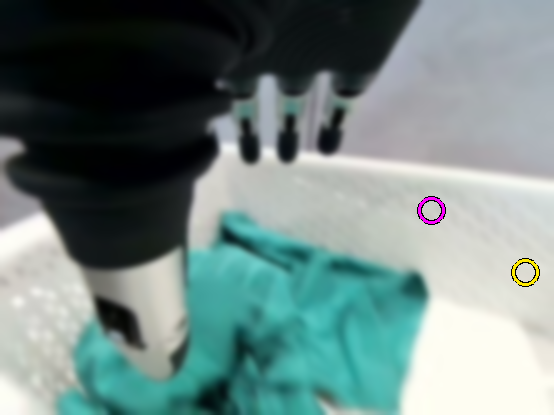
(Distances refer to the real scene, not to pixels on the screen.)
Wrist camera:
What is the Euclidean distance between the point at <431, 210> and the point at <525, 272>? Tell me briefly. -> About 85 mm.
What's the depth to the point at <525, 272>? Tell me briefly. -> About 217 mm from the camera.
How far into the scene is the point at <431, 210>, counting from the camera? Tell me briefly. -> 233 mm or so.
